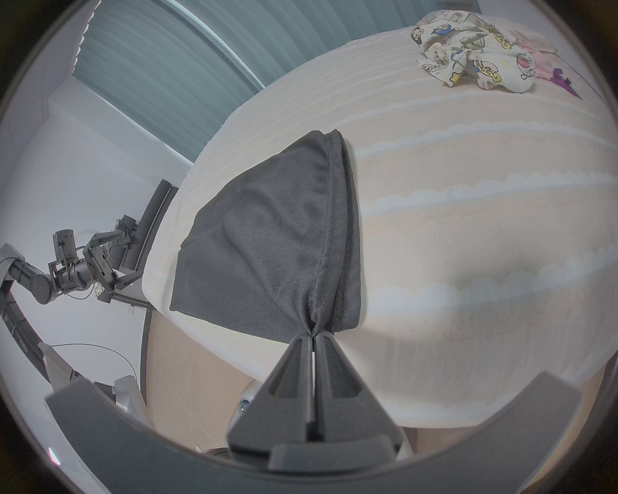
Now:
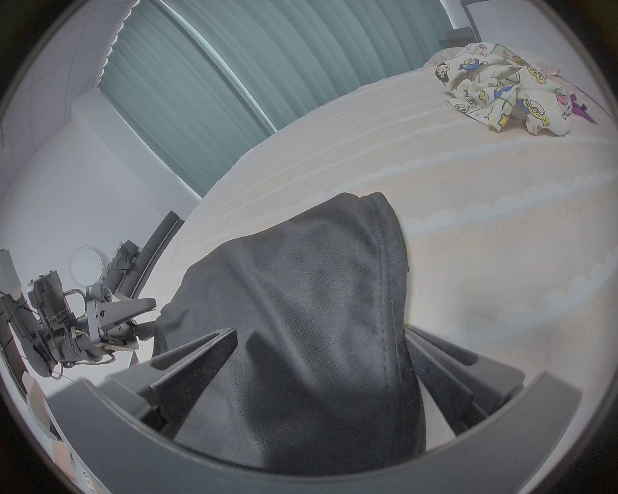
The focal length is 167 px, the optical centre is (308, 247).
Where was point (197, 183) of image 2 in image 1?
[186, 148]
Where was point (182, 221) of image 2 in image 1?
[175, 187]
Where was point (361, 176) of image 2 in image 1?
[332, 123]
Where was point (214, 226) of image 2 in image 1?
[215, 179]
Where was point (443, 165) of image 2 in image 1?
[391, 112]
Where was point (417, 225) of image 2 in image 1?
[362, 151]
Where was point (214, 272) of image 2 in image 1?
[224, 201]
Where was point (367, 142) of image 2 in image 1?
[342, 97]
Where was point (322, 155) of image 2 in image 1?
[306, 109]
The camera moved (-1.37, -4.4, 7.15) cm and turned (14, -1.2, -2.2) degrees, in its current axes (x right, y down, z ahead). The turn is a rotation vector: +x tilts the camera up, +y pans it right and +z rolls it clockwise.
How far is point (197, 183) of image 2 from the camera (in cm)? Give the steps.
Same point in image 1: (186, 148)
Lens distortion: too large to triangulate
Estimated depth ≈ 195.0 cm
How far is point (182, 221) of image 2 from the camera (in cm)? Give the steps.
Same point in image 1: (175, 187)
Lens distortion: too large to triangulate
Estimated depth ≈ 188.7 cm
